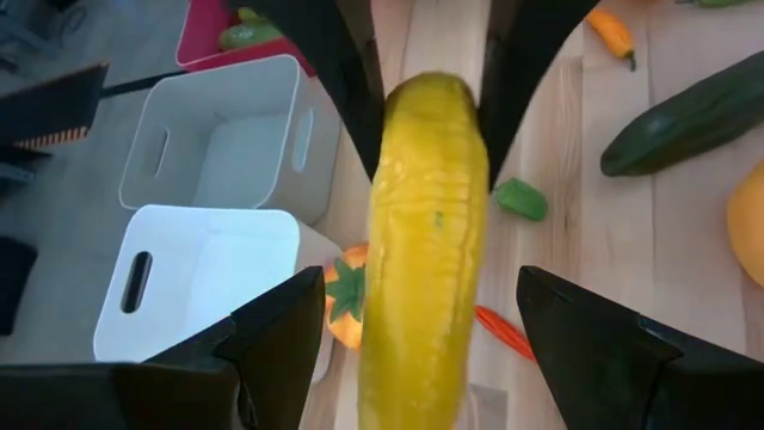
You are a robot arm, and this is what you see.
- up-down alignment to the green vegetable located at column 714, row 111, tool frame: 37 millimeters up.
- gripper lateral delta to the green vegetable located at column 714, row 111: 191 millimeters to the right.
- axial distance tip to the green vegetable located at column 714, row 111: 148 millimeters.
